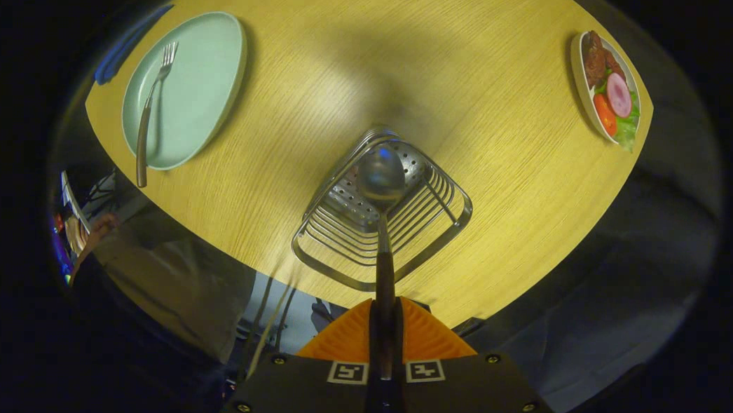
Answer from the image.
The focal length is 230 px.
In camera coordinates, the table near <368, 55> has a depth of 161 mm.
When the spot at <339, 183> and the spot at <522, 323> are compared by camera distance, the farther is the spot at <522, 323>.
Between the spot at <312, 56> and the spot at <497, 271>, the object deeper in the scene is the spot at <497, 271>.
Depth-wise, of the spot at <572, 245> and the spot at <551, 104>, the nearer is the spot at <551, 104>.
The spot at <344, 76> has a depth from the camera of 173 mm.
